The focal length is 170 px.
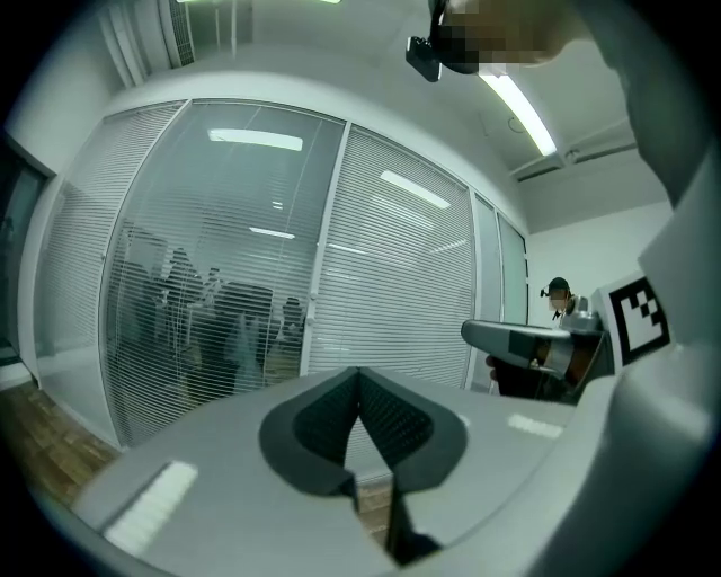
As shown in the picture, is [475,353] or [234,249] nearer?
[234,249]

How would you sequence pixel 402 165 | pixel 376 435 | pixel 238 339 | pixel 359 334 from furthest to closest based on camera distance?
pixel 402 165
pixel 359 334
pixel 238 339
pixel 376 435

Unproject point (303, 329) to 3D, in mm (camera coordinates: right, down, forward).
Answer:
(-235, 177, 680)

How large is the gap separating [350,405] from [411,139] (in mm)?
1604

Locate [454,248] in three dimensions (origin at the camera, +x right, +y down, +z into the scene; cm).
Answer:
(64.0, -26.4, 104.8)

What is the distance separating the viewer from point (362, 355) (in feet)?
2.490

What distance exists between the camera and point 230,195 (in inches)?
23.85

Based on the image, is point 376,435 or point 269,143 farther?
point 269,143

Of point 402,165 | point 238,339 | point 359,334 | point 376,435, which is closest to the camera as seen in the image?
point 376,435

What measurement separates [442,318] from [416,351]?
0.851 feet

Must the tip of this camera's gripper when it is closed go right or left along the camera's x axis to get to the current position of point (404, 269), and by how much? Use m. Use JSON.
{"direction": "right", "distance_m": 0.233}

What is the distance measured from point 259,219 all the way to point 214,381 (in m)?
0.719

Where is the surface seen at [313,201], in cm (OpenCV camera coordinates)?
(-22.0, -41.2, 74.6)

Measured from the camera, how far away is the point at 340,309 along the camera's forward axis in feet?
2.451

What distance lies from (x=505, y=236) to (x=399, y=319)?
1.532 metres

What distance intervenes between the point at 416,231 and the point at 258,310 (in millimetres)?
910

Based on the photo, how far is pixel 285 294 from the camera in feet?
2.210

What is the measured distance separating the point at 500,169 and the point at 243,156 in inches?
111.30

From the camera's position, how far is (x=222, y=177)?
1.933 ft

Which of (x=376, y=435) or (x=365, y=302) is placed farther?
(x=365, y=302)

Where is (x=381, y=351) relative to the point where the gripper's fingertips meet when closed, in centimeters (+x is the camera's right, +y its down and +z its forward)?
(9.6, 25.7, 68.4)

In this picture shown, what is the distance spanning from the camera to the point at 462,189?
1.191 metres

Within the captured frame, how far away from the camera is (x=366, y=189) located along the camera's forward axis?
0.858 m

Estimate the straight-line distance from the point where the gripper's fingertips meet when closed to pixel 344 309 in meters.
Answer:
0.649

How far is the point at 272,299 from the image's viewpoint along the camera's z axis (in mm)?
652

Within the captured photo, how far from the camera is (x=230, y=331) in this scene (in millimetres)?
575

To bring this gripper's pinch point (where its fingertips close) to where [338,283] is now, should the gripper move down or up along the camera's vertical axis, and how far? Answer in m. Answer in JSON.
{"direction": "up", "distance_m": 0.071}
